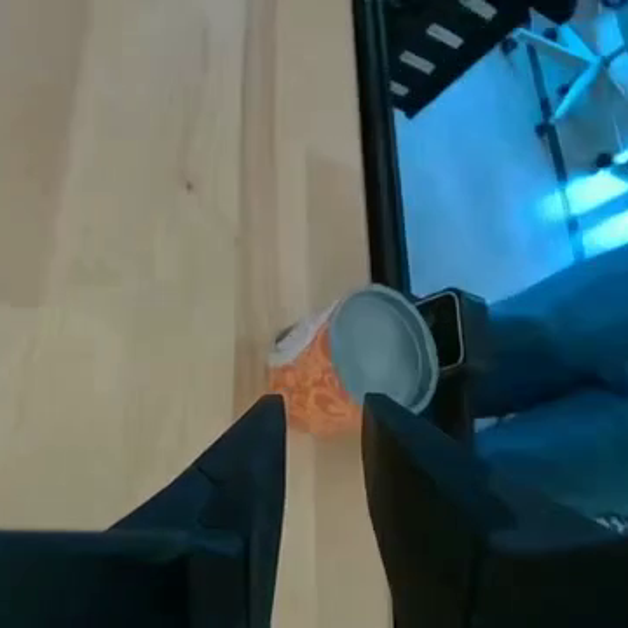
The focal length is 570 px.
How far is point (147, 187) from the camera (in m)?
0.297
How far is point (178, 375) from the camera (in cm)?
27.2
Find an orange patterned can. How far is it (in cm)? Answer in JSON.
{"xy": [356, 351], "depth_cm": 26.1}
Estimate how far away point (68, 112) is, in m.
0.288
